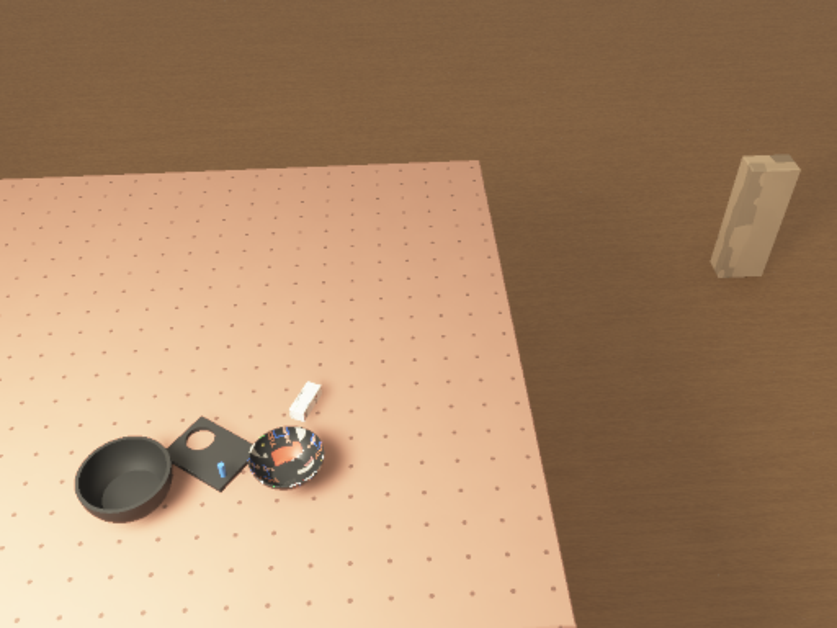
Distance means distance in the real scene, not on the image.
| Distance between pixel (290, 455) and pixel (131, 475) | 21 cm |
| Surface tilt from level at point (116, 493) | 0° |
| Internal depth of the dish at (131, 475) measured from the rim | 5 cm |
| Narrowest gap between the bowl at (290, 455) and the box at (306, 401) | 4 cm |
